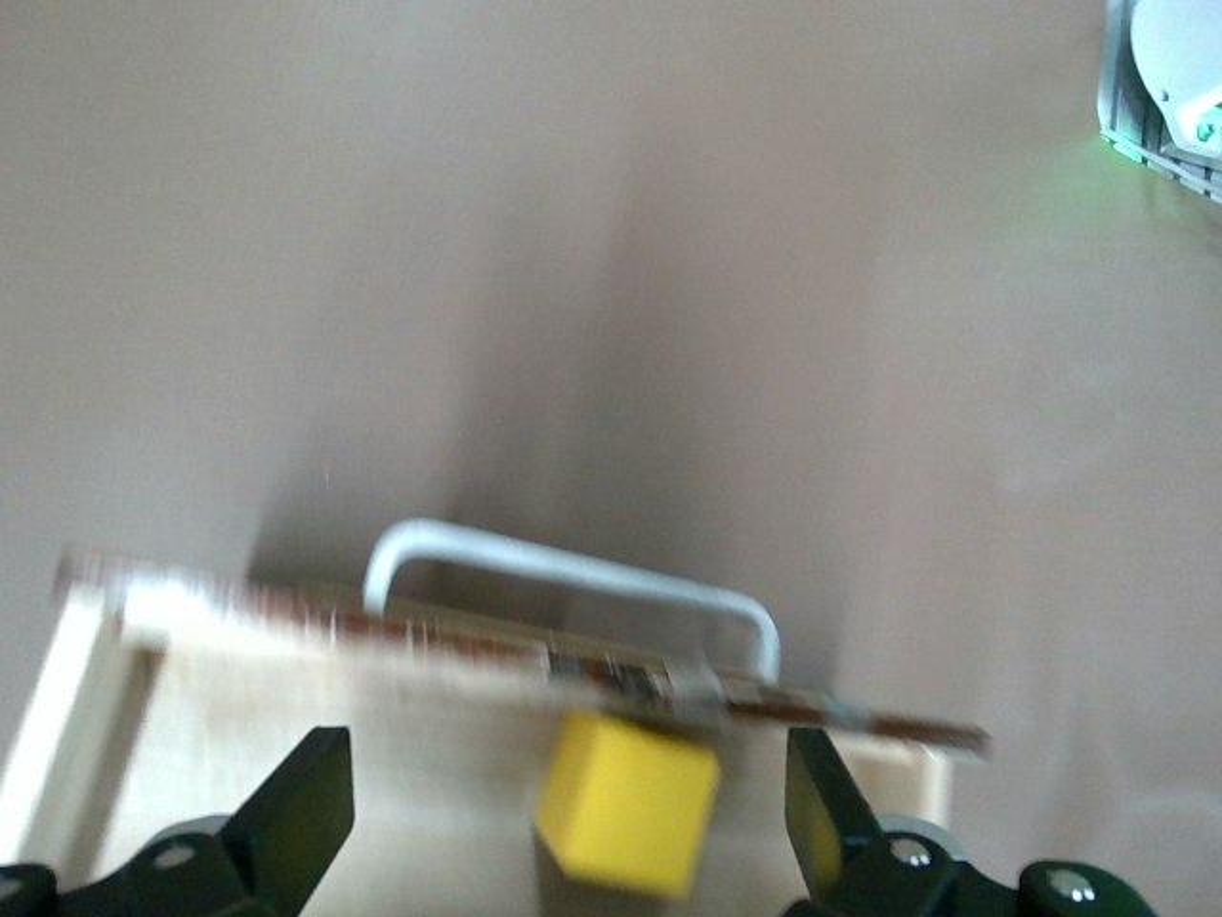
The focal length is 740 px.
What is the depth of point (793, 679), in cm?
47.4
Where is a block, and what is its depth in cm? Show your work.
Location: (629, 805)
Edge pixels: (545, 783), (704, 831)
Apparent span = sqrt((704 - 545)^2 + (831 - 783)^2) = 166 px
True span ≈ 6.3 cm
Distance = focal length * true span / apparent span = 740 * 6.3 / 166 = 28.1 cm
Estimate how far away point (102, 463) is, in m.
0.368
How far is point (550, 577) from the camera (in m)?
0.433
